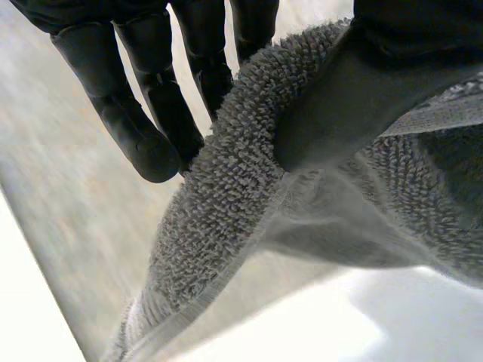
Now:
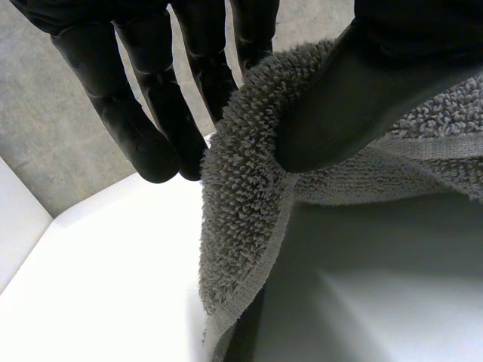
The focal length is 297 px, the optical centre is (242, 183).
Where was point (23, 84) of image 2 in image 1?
[105, 255]
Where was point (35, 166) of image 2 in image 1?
[101, 338]
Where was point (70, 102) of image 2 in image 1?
[145, 270]
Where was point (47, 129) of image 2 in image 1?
[119, 298]
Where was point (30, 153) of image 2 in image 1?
[98, 324]
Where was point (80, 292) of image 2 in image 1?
out of view
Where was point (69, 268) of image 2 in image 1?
out of view
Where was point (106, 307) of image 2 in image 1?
out of view
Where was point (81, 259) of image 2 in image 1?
out of view
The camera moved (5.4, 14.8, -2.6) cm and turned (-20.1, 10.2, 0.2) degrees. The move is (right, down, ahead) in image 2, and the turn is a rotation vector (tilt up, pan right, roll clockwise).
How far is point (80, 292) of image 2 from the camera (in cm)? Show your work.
Same point in image 1: out of view, so can't triangulate
Depth by eye: about 36.4 cm
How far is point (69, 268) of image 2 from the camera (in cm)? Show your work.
Same point in image 1: out of view, so can't triangulate
Depth by eye: about 43.5 cm
